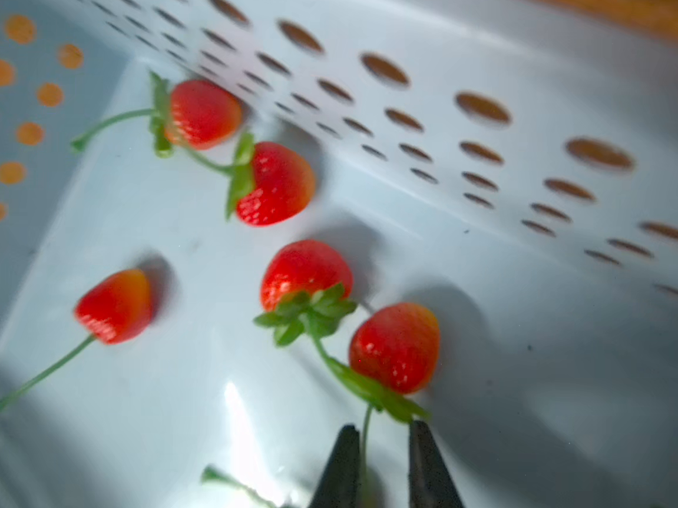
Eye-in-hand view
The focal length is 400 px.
Project the fingertip-to-long-stemmed strawberry located at (113, 312) vector onto the approach axis: how long is it? Answer in cm. Reply in plain English.

Moving straight along its axis, the tool tip reaches the level of the long-stemmed strawberry located at (113, 312) after 4 centimetres.

If you want to line up with the long-stemmed strawberry located at (113, 312), is it a left or a right move? Reply in plain English.

The side of the gripper that the long-stemmed strawberry located at (113, 312) is on is the left.

